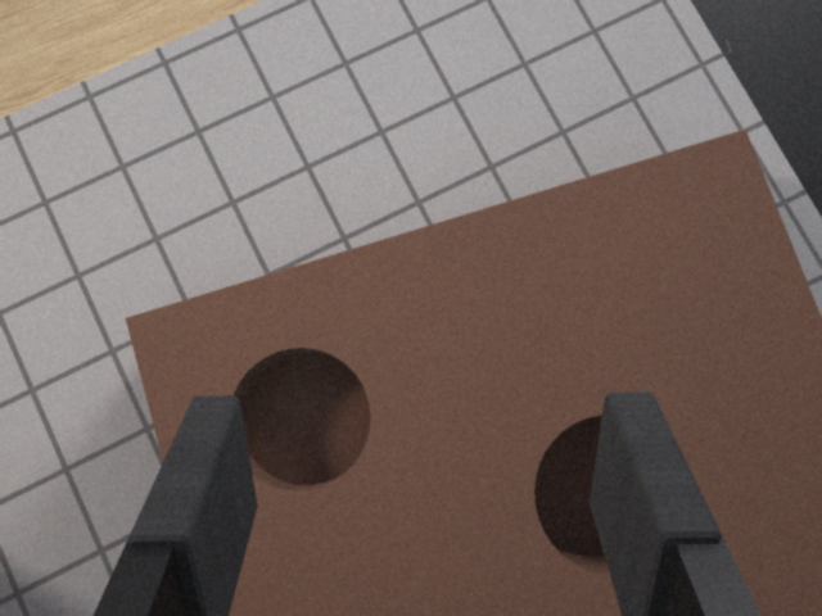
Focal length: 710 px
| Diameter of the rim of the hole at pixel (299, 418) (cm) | 4.2 cm |
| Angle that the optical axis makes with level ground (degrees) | 81 deg |
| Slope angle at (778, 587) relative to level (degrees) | 0 deg |
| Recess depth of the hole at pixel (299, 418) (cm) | 1.7 cm |
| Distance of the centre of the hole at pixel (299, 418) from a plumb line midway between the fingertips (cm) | 3.3 cm |
